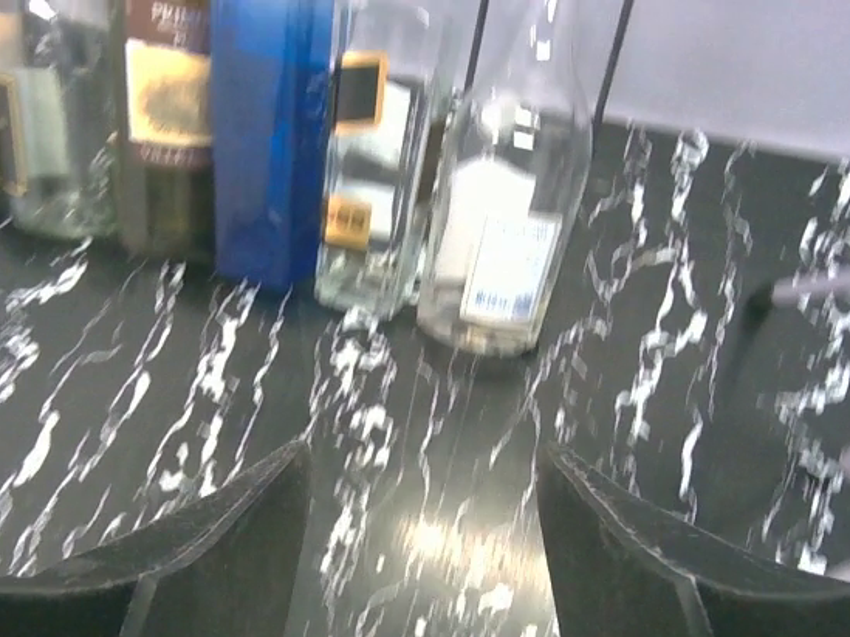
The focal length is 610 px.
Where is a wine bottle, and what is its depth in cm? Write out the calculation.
Pixel: (160, 39)
Endpoints: (115, 131), (211, 130)
Size in the image = sqrt((211 - 115)**2 + (131 - 130)**2) = 96 px
Physical size ~ 6.5 cm
Distance = focal length * physical size / size in the image = 610 * 6.5 / 96 = 41.3 cm
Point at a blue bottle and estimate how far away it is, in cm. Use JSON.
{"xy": [270, 62], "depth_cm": 37.1}
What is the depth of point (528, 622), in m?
0.39
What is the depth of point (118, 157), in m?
0.42
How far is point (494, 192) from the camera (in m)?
0.35
